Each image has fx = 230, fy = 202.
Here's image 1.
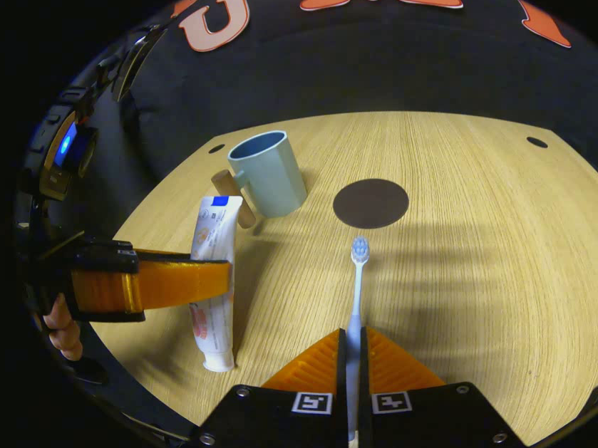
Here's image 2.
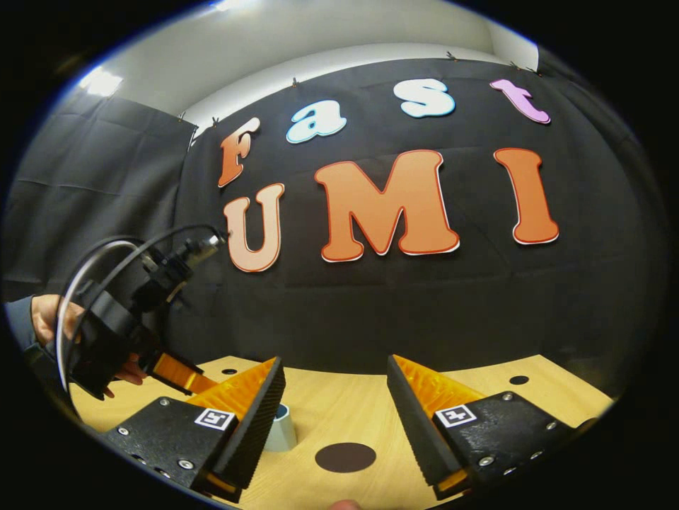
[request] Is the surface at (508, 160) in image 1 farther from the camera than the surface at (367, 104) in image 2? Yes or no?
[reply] No
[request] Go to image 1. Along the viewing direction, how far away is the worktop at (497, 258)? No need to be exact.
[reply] 6 inches
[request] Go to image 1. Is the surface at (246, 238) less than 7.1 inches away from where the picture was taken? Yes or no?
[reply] No
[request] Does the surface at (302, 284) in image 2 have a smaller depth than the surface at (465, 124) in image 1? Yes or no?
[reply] No
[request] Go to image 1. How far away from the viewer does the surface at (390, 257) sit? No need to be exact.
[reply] 8 inches
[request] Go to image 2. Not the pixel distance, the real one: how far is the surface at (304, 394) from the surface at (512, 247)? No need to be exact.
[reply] 26 inches
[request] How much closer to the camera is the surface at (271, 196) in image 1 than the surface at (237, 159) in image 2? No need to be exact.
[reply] 21 inches
